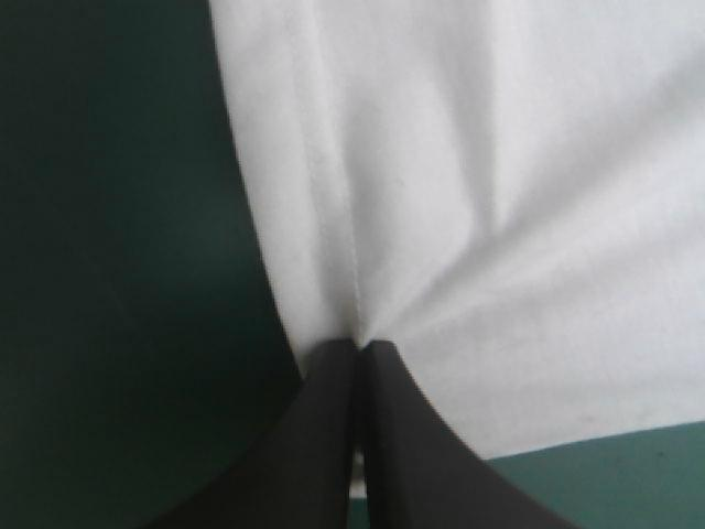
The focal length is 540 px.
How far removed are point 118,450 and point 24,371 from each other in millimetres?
24

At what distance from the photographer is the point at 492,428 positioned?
0.120 m

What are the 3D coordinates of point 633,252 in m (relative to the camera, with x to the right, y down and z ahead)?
(0.060, 0.003, 0.116)

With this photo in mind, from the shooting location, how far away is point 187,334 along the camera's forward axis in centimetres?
10.4

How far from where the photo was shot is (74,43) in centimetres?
9.1

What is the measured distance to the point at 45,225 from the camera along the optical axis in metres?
0.097

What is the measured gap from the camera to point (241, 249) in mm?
103

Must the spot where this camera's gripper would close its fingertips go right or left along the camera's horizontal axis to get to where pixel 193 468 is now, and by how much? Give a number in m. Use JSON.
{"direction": "left", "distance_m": 0.034}

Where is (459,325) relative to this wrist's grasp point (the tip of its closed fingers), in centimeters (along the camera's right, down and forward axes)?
(2.2, -1.3, -0.5)

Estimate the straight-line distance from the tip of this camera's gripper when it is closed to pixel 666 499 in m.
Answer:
0.074

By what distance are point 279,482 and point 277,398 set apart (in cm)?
4.3

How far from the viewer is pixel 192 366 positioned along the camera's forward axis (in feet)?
0.350

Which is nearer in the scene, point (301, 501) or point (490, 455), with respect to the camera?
point (301, 501)

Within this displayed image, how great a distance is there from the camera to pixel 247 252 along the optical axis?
0.103 meters

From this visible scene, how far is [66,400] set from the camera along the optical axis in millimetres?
106

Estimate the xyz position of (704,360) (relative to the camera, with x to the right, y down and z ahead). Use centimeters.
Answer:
(7.4, 2.6, 11.5)

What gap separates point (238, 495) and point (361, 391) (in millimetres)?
44

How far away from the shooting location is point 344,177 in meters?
0.110

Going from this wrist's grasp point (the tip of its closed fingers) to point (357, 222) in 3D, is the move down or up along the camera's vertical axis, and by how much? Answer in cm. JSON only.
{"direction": "up", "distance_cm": 3.6}

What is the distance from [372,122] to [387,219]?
0.065 ft

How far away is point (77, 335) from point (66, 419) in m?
0.019

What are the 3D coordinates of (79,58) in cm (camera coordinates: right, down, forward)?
(-4.5, -3.0, 9.2)

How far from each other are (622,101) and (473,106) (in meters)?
0.031

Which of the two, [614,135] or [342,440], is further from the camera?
[614,135]

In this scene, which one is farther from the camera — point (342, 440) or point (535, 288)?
point (535, 288)
